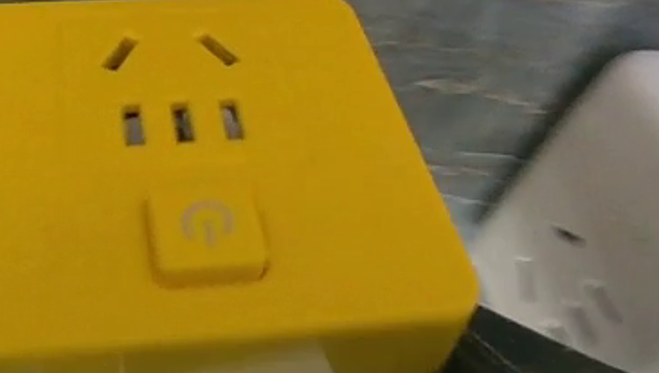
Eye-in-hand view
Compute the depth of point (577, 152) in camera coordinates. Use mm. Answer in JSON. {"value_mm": 156}
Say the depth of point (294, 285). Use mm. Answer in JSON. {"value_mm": 86}
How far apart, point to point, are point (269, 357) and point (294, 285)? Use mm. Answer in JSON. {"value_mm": 8}
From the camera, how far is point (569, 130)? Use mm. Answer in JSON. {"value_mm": 159}
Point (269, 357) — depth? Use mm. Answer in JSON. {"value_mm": 86}
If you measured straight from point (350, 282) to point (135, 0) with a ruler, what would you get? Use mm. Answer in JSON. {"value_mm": 53}
